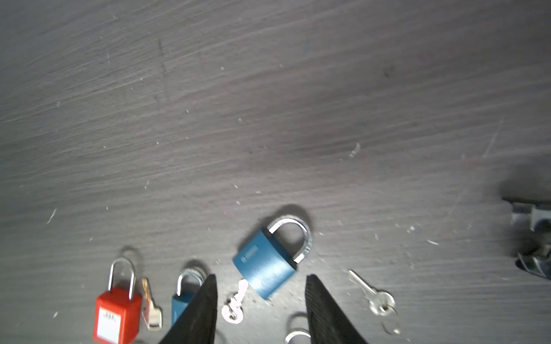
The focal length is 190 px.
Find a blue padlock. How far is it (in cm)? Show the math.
Position in the image: (265, 264)
Edges: (247, 280), (306, 224)
Apparent size = √((306 − 247)² + (280 − 224)²) = 81 px
Physical size ≈ 6.8 cm
Distance from the camera = focal length × physical size / apparent size = 190 × 6.8 / 81 = 16.0 cm
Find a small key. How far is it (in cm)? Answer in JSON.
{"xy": [152, 313], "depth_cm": 20.8}
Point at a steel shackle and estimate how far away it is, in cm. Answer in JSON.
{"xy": [121, 259], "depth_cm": 20.0}
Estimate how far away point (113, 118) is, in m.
0.205
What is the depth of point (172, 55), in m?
0.188
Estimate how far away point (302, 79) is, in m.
0.164
